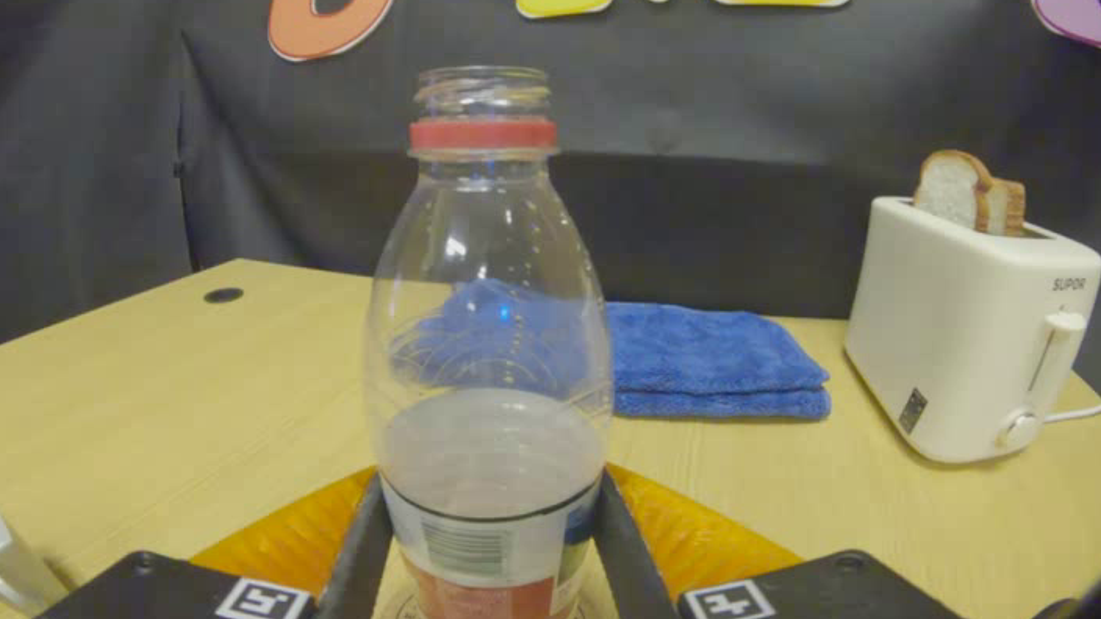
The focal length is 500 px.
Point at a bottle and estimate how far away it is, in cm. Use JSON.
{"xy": [484, 339], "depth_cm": 9.2}
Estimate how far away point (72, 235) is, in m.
0.719
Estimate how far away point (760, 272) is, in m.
0.468
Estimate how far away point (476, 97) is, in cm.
9.2
